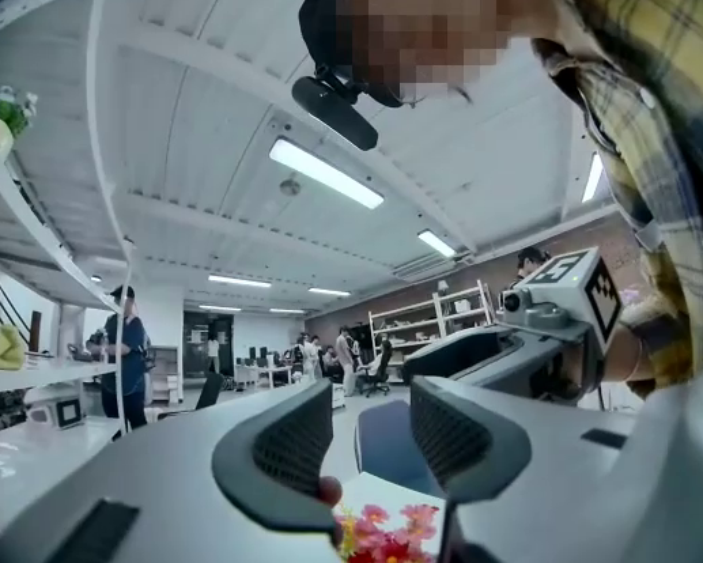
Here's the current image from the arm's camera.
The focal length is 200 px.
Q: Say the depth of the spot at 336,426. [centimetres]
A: 269.9
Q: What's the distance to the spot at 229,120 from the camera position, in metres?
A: 1.410
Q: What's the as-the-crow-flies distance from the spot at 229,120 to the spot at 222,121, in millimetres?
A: 66
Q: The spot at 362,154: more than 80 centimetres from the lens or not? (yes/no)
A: Yes
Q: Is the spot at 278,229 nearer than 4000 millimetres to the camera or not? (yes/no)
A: Yes
